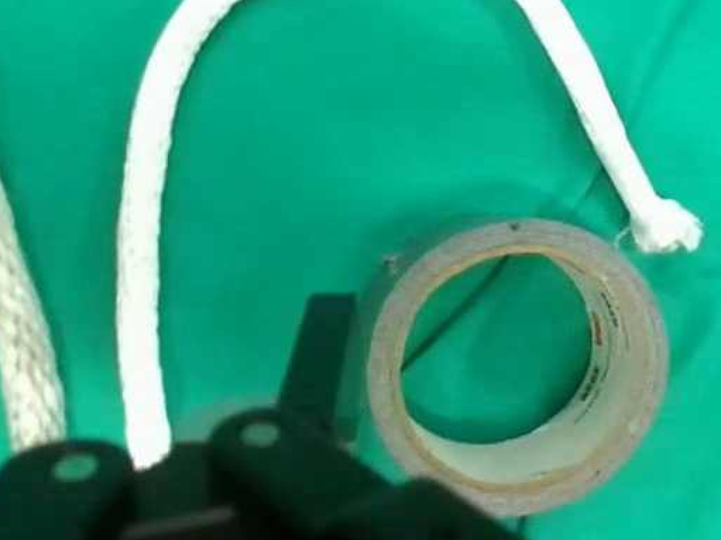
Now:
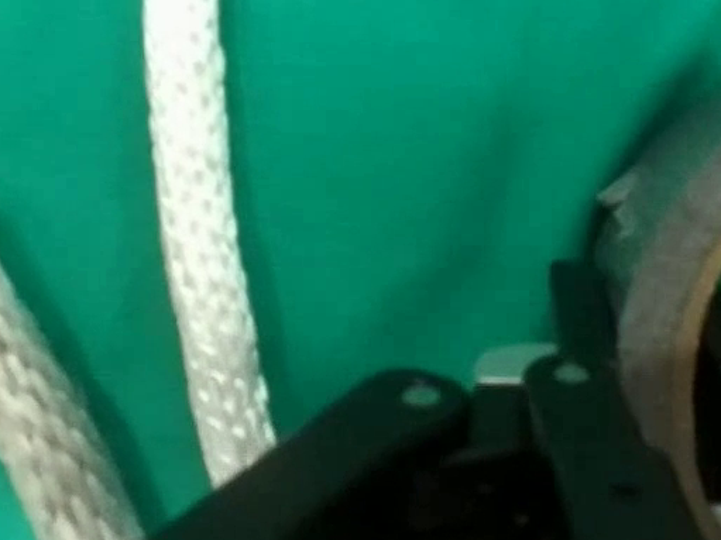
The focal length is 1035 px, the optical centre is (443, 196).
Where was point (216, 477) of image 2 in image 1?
[123, 363]
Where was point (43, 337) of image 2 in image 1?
[27, 270]
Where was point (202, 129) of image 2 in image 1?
[153, 175]
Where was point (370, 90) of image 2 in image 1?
[244, 169]
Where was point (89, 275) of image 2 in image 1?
[64, 239]
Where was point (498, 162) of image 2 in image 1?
[302, 218]
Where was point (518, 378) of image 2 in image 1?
on the gripper
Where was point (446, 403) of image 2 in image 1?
on the gripper
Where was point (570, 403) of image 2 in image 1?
on the gripper
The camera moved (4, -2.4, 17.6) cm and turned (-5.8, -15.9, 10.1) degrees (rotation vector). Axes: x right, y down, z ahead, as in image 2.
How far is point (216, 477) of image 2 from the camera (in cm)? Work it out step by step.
In image 1: (123, 363)
Lens distortion: small
Corrected for the turn = (123, 363) rotated by (5.8, 15.9, -10.1) degrees = (444, 278)
Shift in x = 444 − 216 = 228 px
Pixels from centre = 444 − 443 = 1 px
Depth = (focal length × move right − pixels from centre × move ahead) / shift = (1035 × 4 − 1 × 17.6) / 228 = (4140 − 17.6) / 228 = 4122.4 / 228 = 18.1 cm
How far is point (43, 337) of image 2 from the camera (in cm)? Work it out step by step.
In image 1: (27, 270)
Lens distortion: small
Corrected for the turn = (27, 270) rotated by (5.8, 15.9, -10.1) degrees = (343, 206)
Shift in x = 343 − 43 = 300 px
Pixels from centre = 343 − 443 = -100 px
Depth = (focal length × move right − pixels from centre × move ahead) / shift = (1035 × 4 − (-100) × 17.6) / 300 = (4140 − (-1760)) / 300 = 5900 / 300 = 19.7 cm
